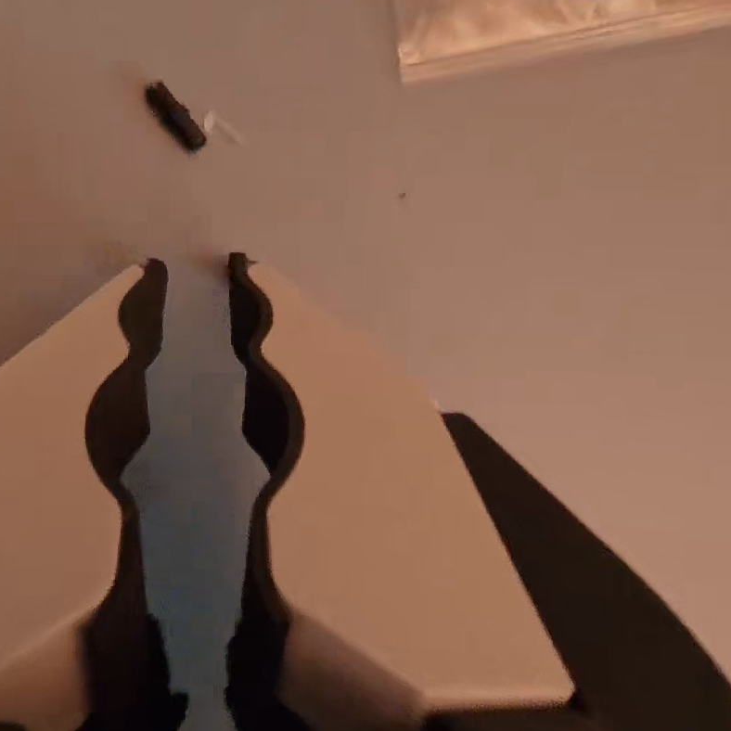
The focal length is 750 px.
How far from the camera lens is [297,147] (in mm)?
157

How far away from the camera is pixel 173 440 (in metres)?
0.148

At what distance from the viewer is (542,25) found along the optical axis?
0.167 m

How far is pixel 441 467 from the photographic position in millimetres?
91

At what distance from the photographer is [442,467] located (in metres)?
0.092

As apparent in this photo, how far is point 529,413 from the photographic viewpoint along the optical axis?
16.2cm
